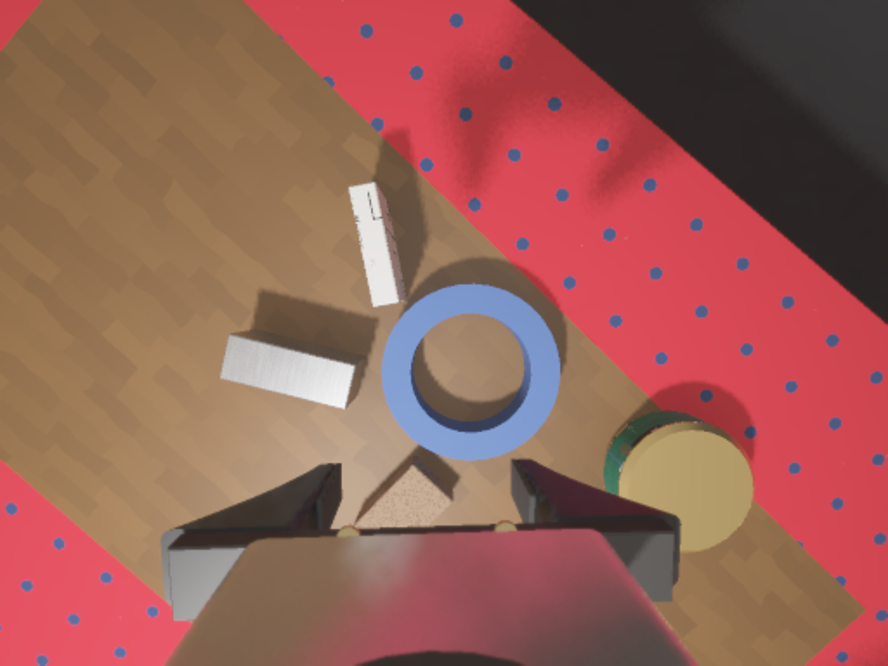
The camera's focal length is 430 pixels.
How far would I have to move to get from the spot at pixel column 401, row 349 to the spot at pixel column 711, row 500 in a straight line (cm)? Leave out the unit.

21.3

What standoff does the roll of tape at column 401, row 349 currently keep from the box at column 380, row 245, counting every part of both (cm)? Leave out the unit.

0.6

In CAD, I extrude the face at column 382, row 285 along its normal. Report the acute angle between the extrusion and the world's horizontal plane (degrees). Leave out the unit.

90

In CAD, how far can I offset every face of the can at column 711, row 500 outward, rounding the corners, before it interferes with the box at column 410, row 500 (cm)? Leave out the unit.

10.4

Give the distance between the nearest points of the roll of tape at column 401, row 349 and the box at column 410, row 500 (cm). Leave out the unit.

1.5

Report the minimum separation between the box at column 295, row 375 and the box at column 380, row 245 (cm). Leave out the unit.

3.8

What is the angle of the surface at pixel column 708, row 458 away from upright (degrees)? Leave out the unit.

90

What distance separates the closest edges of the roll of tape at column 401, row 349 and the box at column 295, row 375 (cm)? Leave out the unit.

1.4

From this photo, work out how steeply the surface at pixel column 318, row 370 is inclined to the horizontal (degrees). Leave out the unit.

0

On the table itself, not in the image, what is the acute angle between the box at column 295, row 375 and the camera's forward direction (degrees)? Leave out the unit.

79

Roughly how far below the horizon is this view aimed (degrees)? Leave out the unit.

85

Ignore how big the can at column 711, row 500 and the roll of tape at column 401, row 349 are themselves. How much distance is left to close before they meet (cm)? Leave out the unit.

5.4

